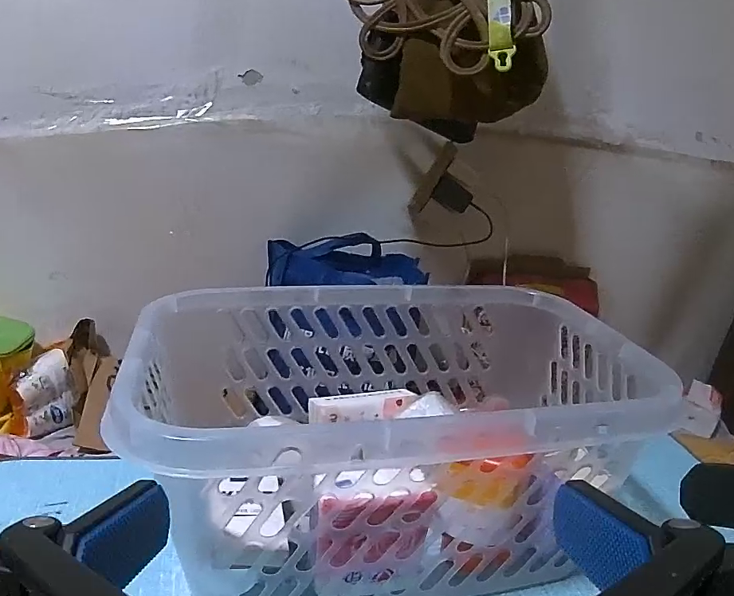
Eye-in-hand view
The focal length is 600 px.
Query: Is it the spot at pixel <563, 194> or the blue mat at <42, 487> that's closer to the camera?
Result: the blue mat at <42, 487>
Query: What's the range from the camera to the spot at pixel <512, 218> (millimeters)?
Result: 1081 millimeters
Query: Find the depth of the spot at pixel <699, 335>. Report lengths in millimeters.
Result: 1225 millimeters
